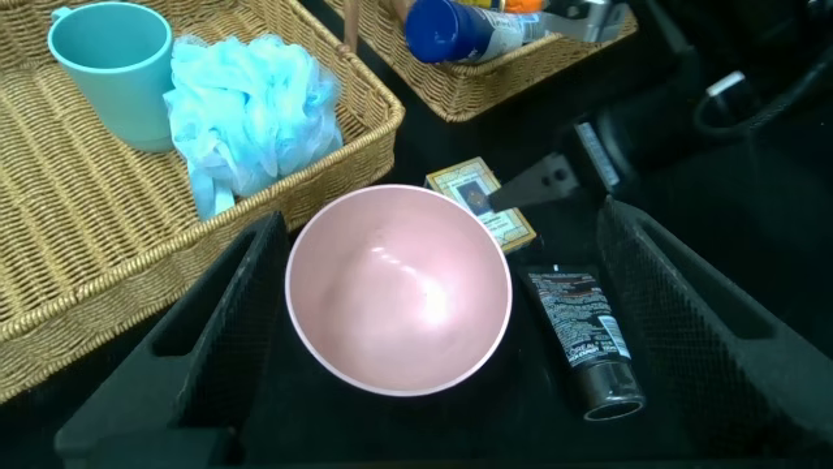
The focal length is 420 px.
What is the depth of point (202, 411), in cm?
7.1
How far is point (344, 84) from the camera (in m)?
0.40
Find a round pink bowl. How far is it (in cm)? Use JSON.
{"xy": [400, 285], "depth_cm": 33.8}
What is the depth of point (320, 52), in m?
0.41
